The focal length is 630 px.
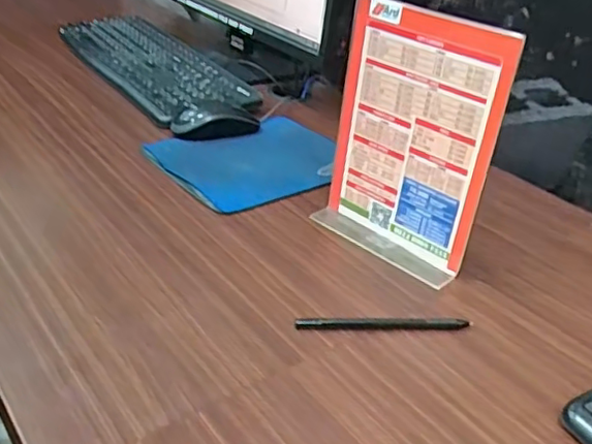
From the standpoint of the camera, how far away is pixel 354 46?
557mm

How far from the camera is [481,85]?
487 millimetres

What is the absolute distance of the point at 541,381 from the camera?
45.9 cm

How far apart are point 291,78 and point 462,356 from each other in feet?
1.944

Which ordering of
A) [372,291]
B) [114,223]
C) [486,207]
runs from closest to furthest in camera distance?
1. [372,291]
2. [114,223]
3. [486,207]

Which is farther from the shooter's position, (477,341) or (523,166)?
(523,166)

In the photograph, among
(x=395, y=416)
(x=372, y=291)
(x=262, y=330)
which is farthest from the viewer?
(x=372, y=291)

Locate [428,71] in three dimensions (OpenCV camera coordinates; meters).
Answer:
(0.108, -0.123, 0.516)

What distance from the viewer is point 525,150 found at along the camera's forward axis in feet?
2.517

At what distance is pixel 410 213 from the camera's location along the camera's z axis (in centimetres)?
57.6

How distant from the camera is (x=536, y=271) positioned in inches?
23.14

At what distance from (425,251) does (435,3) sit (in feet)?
1.333

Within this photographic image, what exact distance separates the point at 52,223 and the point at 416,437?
0.379 m

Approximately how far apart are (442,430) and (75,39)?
89.3 centimetres

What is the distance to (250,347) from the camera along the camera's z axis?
0.454m

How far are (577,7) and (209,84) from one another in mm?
465

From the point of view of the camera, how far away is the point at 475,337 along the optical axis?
490 millimetres

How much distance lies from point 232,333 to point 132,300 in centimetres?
8.5

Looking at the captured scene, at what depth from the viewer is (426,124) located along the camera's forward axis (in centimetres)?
53.7

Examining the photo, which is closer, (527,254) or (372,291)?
(372,291)

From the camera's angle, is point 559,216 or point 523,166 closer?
point 559,216

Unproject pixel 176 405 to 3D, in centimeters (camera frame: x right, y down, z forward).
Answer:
(-7.7, 11.8, 40.1)

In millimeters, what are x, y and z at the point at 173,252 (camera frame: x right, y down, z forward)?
(-109, 27, 555)
